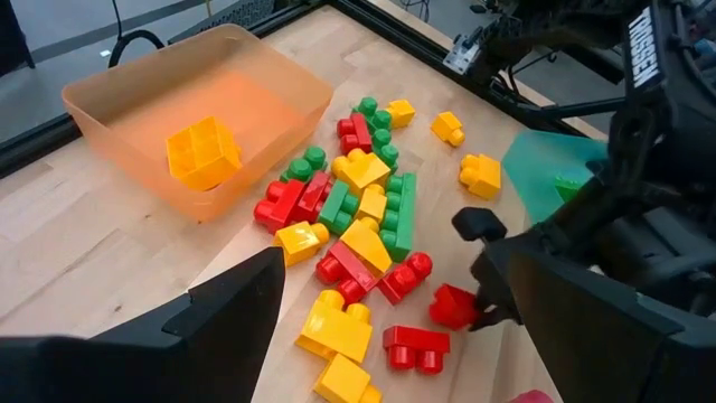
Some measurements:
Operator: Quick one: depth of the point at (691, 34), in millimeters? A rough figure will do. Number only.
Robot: 272
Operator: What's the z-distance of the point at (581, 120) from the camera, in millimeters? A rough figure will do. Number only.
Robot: 812
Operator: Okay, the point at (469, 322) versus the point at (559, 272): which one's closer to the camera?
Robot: point at (559, 272)
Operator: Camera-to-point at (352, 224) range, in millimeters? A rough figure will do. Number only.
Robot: 433
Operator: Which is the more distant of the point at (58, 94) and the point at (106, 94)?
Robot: point at (58, 94)
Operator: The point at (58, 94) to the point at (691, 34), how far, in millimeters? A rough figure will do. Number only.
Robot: 1690
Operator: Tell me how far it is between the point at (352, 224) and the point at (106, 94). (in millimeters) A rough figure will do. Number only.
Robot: 302
